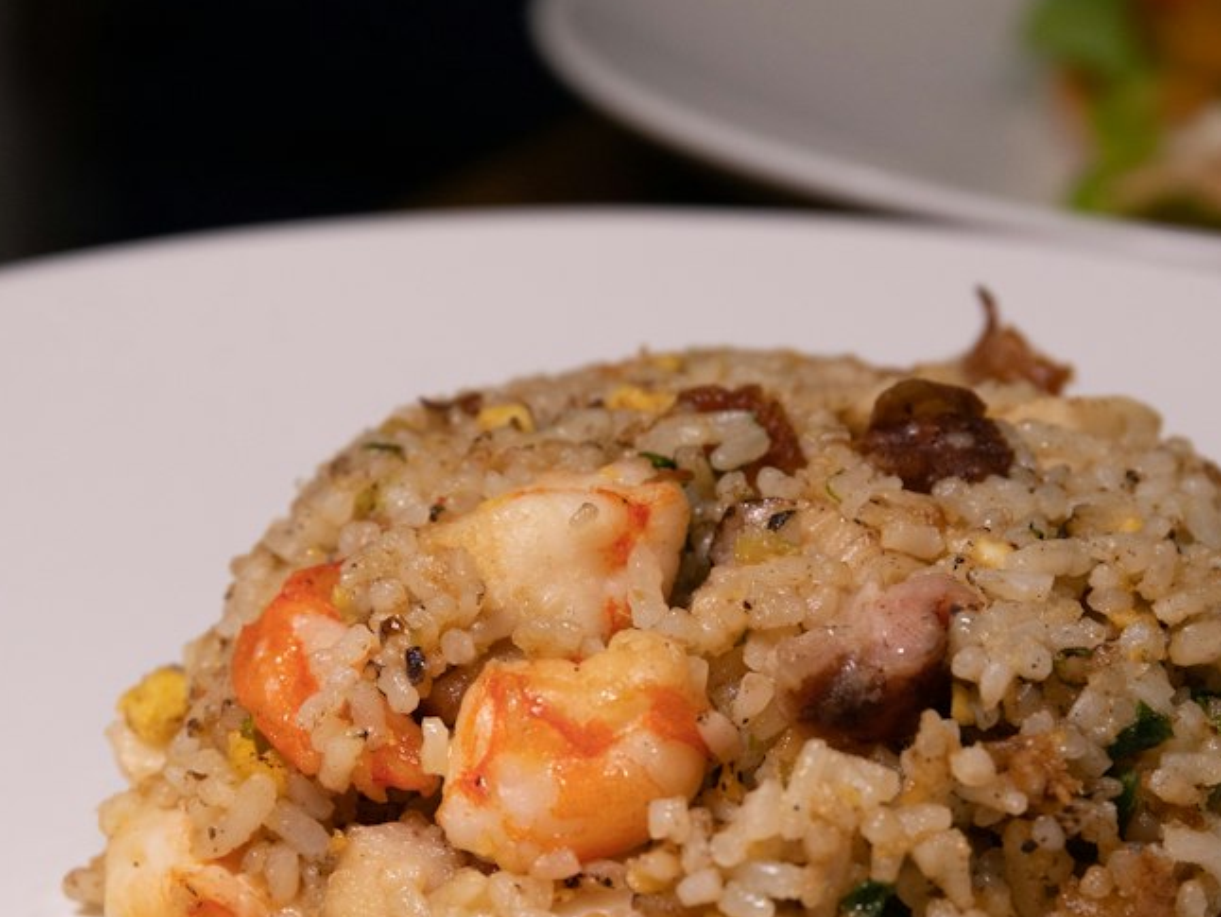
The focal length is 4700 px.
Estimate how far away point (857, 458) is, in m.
0.505
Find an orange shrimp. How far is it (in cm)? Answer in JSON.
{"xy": [309, 675], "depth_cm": 48.7}
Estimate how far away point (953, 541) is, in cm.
48.9
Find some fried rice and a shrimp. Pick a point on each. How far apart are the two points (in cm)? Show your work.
Fried rice: pixel (749, 778), depth ≈ 47.8 cm
Shrimp: pixel (575, 755), depth ≈ 47.0 cm
Difference in the image plane ≈ 1.8 cm
Depth difference = 47.8 - 47.0 = 0.8 cm
Straight-line distance = √(difference in the image plane² + depth difference²) = √(1.8² + 0.8²) = 2.0 cm
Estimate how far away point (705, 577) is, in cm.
49.8
